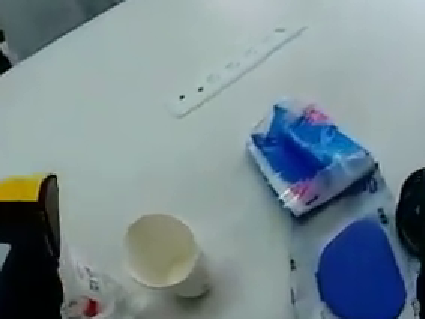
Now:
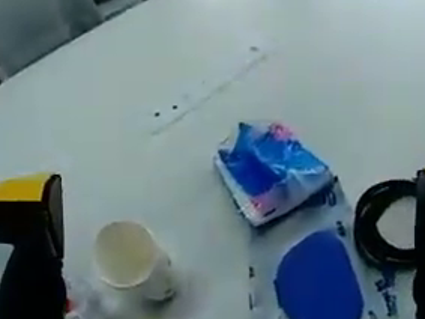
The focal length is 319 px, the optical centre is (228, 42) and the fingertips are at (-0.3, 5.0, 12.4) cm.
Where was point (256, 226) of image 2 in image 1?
[297, 215]
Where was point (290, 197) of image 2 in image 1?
[333, 185]
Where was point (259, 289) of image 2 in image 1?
[300, 282]
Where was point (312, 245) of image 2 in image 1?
[353, 234]
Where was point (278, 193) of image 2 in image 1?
[322, 180]
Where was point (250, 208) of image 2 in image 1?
[289, 196]
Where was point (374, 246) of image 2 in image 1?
[417, 234]
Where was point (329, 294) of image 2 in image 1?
[372, 285]
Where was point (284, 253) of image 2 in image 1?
[326, 243]
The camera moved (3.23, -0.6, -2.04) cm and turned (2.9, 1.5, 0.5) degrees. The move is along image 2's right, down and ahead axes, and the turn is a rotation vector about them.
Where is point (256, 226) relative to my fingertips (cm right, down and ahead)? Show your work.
In image 1: (297, 215)
Lens distortion: too large to triangulate
Estimated depth ≈ 28.3 cm
Right of the camera ≈ 2.8 cm
Down from the camera ≈ 18.5 cm
From the fingertips = (right, down, depth) − fingertips = (2.8, 18.5, 28.3) − (-0.3, 5.0, 12.4) = (3.1, 13.5, 15.9) cm
Would closing now pinch that exact spot? no
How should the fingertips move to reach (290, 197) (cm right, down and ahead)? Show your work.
In image 1: (333, 185)
Lens distortion: too large to triangulate
Estimated depth ≈ 28.9 cm
Right of the camera ≈ 6.2 cm
Down from the camera ≈ 15.5 cm
From the fingertips = (right, down, depth) − fingertips = (6.2, 15.5, 28.9) − (-0.3, 5.0, 12.4) = (6.5, 10.5, 16.5) cm
Would closing now pinch that exact spot? no
